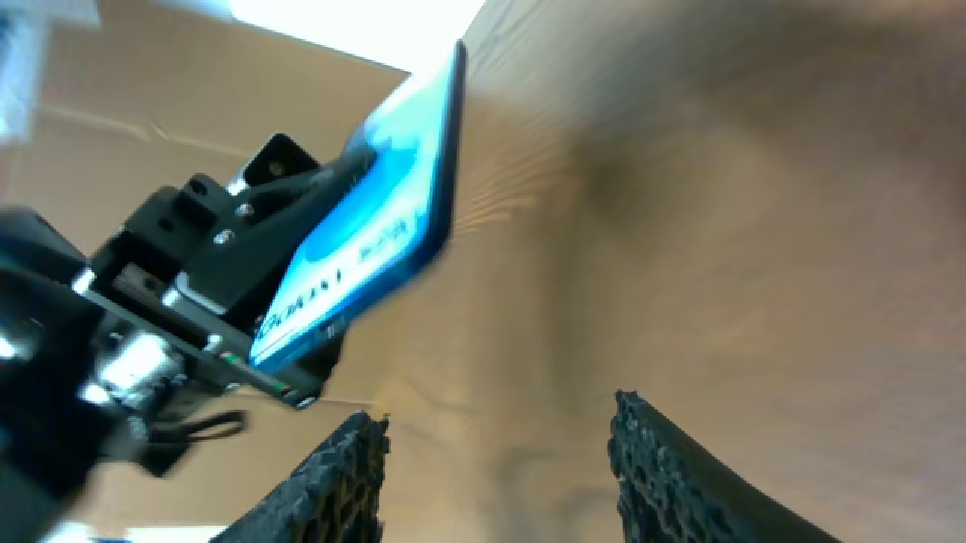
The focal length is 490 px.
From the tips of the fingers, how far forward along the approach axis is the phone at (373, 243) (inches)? About 1.8 in.
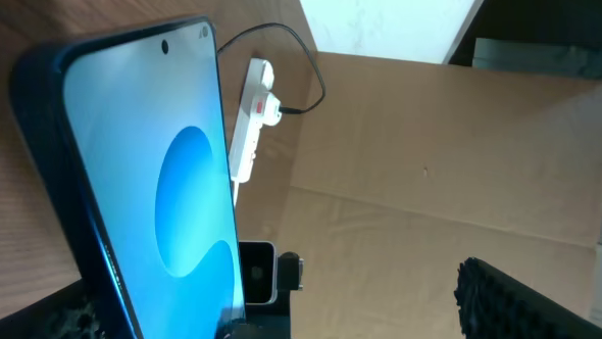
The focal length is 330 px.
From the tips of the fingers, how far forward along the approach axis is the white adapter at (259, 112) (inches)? About 17.0 in.
